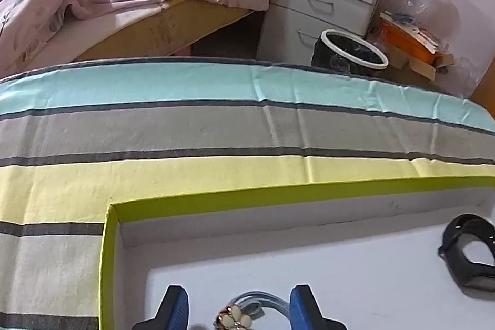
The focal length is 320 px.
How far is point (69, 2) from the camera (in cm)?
46.0
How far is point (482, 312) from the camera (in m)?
0.158
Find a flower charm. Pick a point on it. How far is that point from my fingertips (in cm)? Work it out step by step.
Where the fingertips would meet: pixel (241, 294), depth ≈ 13.1 cm
Flower charm: pixel (232, 323), depth ≈ 12.5 cm
Forward = object depth - fingertip depth = 12.5 - 13.1 = -0.6 cm
Right of the fingertips ≈ -0.4 cm
Down from the fingertips ≈ 1.1 cm
Straight-line distance = √(forward² + right² + down²) = √((-0.6)² + (-0.4)² + 1.1²) = 1.3 cm
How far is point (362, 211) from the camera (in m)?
0.177
